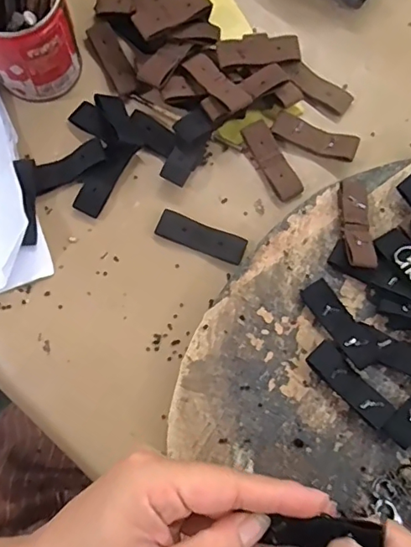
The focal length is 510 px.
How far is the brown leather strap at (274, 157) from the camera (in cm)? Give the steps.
Edge pixels: (249, 124), (293, 199)
Physical size: about 6.4 cm
Apparent size = sqrt((293 - 249)^2 + (199 - 124)^2) = 87 px
Distance = focal length * physical size / apparent size = 510 * 6.4 / 87 = 37.5 cm
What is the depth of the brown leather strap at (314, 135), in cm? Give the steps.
Edge pixels: (273, 123), (356, 152)
Physical size: about 6.4 cm
Apparent size = sqrt((356 - 273)^2 + (152 - 123)^2) = 88 px
Distance = focal length * physical size / apparent size = 510 * 6.4 / 88 = 37.1 cm
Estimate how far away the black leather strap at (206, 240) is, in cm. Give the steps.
Edge pixels: (158, 221), (243, 254)
Physical size: about 6.5 cm
Apparent size = sqrt((243 - 158)^2 + (254 - 221)^2) = 91 px
Distance = focal length * physical size / apparent size = 510 * 6.5 / 91 = 36.4 cm
